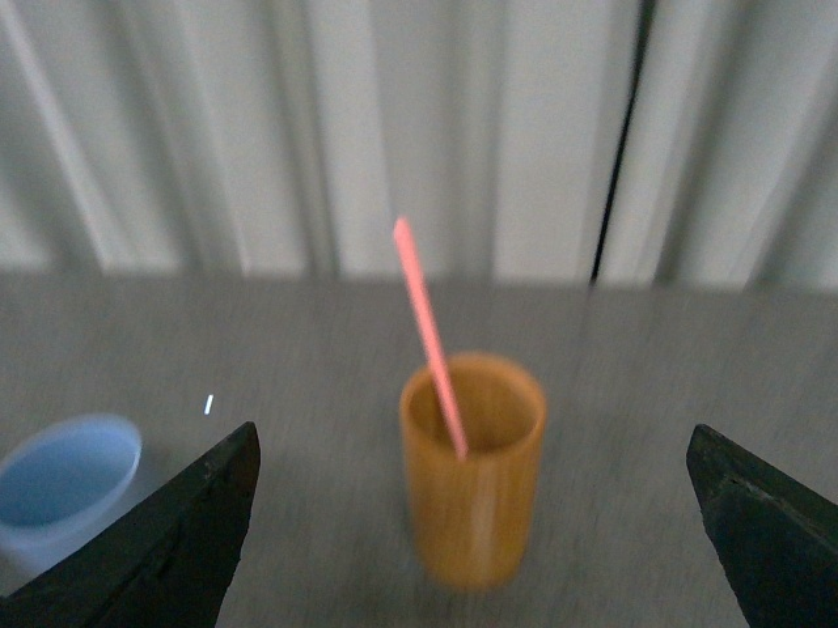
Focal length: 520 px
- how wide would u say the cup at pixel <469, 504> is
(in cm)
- About 7.5 cm
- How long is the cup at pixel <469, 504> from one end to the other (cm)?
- About 15.0 cm
